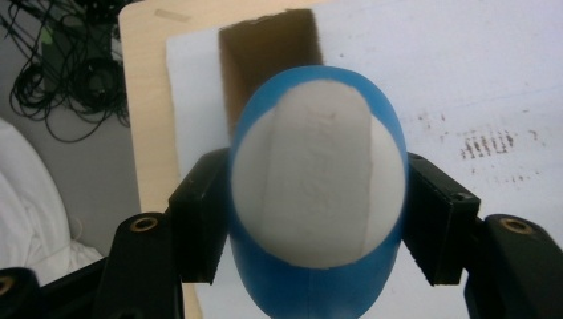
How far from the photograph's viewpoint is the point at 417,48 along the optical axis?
0.427 meters

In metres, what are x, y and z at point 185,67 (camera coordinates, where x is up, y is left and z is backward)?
(0.151, 0.158, -0.470)

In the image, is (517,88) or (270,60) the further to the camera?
(517,88)

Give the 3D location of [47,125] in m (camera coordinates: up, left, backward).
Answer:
(0.146, 1.003, -1.222)

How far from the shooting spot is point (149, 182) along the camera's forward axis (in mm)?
469

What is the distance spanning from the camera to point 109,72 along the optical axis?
116.8cm

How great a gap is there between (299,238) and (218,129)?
398 millimetres

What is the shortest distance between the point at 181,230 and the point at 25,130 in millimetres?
1587

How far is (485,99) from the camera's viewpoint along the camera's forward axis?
16.15 inches

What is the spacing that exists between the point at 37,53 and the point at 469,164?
1.597 m

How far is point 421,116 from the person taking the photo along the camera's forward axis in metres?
0.417

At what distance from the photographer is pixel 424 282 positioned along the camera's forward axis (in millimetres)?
395

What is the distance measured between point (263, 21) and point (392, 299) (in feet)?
1.279

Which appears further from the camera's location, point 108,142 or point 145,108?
point 108,142

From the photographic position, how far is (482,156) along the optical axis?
1.323 feet

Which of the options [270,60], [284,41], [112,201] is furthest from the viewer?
[112,201]

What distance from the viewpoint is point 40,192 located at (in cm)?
115.3

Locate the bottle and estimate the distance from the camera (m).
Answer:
(319,180), 0.071 m
